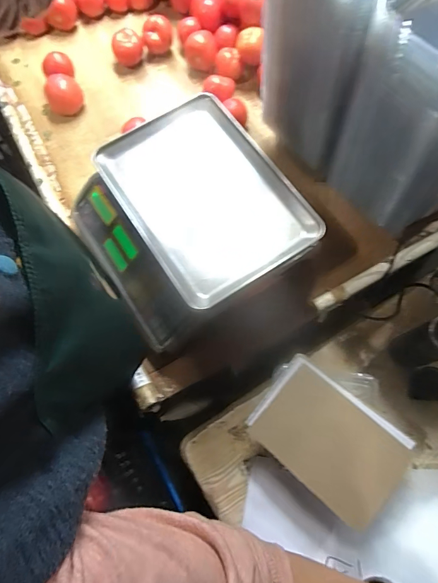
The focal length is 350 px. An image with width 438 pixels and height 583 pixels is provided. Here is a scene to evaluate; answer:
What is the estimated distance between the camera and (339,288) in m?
0.62

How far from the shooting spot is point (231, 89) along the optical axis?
75.6 centimetres

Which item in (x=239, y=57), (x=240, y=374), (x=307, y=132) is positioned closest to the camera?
(x=307, y=132)

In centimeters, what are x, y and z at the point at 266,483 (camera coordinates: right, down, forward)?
(8.1, 33.3, 59.6)

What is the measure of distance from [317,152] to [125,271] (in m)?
0.41

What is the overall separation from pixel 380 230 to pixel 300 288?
0.657 ft

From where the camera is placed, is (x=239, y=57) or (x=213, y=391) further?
(x=213, y=391)

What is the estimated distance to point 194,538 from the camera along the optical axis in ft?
0.98

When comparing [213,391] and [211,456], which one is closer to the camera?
[211,456]

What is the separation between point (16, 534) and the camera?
17.5cm

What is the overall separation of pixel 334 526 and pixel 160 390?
14.21 inches

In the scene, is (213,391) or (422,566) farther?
(213,391)

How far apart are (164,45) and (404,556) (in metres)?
1.08

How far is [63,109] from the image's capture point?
77.7 centimetres

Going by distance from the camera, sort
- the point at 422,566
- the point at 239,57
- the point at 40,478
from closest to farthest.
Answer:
the point at 40,478 < the point at 422,566 < the point at 239,57

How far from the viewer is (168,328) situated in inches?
22.41

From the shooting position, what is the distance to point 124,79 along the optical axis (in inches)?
32.83

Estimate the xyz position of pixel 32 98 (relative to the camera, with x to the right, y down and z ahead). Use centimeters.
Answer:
(-42.7, -43.9, 82.4)

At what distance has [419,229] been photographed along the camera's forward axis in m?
0.67

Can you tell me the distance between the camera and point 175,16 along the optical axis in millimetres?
914

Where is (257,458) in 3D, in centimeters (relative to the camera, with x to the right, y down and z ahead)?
(6.8, 29.4, 60.5)

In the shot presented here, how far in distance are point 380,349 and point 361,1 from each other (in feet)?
1.72

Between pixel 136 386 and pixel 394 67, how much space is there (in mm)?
544
